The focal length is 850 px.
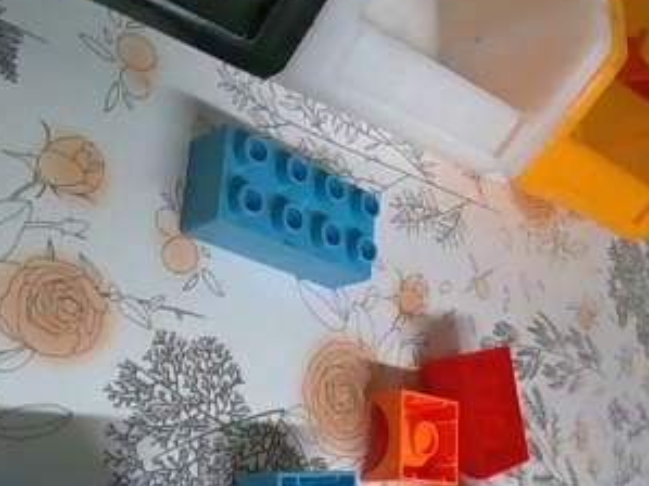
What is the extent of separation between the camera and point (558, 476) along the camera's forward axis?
0.378 m

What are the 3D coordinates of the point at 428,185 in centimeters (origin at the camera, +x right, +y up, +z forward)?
(4.4, 2.4, 35.6)

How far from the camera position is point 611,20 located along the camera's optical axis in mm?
323

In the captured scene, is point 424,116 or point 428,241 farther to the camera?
point 428,241

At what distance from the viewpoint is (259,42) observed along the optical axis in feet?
0.841

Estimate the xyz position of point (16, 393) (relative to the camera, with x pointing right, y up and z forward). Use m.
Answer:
(-0.076, -0.038, 0.220)

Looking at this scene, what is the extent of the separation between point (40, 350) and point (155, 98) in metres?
0.086

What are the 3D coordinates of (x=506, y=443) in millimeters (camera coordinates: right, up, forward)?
(71, -78, 318)

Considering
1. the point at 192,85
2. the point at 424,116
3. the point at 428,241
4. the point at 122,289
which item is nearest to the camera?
the point at 122,289

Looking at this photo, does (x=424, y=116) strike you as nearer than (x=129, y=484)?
No

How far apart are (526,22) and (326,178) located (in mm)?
123

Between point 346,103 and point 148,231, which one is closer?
point 148,231

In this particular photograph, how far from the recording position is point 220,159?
0.261 m

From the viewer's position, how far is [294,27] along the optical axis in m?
0.258

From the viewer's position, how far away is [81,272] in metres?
0.241

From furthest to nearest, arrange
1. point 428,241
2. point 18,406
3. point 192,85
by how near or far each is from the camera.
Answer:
point 428,241
point 192,85
point 18,406

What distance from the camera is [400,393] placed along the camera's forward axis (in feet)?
0.953

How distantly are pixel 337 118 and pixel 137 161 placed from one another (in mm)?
90

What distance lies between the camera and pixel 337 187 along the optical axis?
0.285 meters

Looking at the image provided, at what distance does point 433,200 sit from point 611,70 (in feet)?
0.287

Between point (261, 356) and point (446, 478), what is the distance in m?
0.084

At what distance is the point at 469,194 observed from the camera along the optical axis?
0.374 meters

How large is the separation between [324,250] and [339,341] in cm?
4.1
